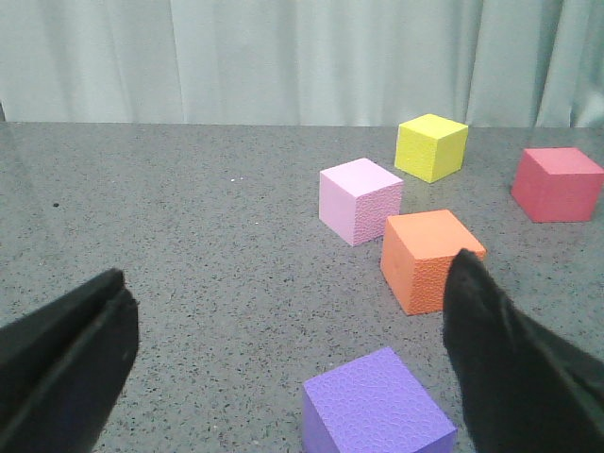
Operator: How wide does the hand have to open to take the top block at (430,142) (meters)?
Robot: 0.085
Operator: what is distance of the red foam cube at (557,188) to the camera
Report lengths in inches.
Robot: 18.9
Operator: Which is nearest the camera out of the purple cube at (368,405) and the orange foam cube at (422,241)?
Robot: purple cube
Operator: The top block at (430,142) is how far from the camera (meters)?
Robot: 0.551
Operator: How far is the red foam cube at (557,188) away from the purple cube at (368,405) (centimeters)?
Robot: 34.6
